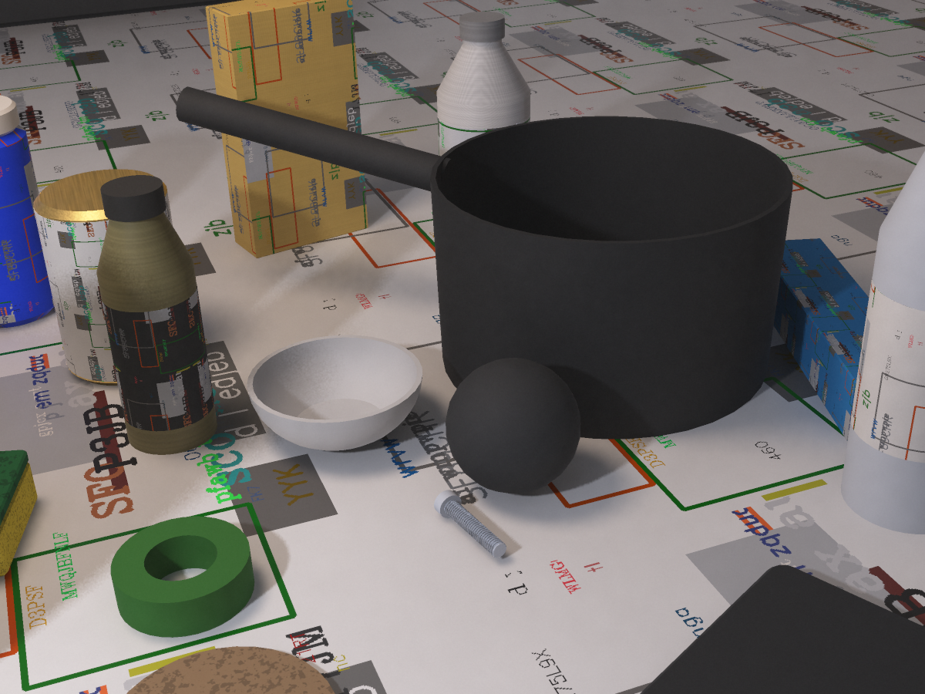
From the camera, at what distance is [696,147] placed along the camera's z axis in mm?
740

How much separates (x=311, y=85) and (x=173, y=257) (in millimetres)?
271

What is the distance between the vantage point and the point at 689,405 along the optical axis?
637mm

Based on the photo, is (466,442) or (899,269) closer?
(899,269)

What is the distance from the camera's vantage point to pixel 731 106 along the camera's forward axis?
3.740 feet

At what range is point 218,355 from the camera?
73.4cm

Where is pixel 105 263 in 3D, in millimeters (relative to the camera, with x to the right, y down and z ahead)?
(-178, -42, 596)

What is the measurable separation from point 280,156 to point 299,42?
0.08 meters

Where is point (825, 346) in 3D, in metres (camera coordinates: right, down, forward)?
(0.199, 0.000, 0.655)

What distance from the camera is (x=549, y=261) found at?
1.954 feet

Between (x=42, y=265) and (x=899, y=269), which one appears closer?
(x=899, y=269)

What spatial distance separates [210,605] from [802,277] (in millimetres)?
408

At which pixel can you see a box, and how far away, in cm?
[301, 82], 82.5 cm

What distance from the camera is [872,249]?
0.84 metres

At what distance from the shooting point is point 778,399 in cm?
67.0

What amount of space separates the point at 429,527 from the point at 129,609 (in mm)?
144

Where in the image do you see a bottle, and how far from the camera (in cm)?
[153, 321], 60.1 cm

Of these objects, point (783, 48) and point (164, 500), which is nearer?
point (164, 500)

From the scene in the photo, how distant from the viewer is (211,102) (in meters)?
0.72
